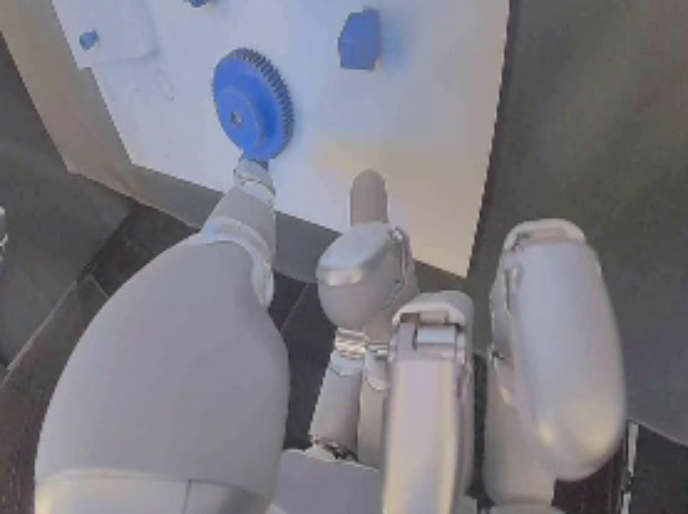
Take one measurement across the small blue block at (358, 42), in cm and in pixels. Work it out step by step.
Real size ≈ 2.1 cm
Opposite edges: (358, 13), (358, 68)
Size in pixels = 68 - 13 = 55 px
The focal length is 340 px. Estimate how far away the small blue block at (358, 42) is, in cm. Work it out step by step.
Distance = focal length * real size / size in pixels = 340 * 2.1 / 55 = 13.0 cm
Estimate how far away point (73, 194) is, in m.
1.080
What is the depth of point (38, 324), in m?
1.061
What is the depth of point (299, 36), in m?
0.163
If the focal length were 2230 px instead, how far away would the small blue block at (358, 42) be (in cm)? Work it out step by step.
Distance = focal length * real size / size in pixels = 2230 * 2.1 / 55 = 85.1 cm
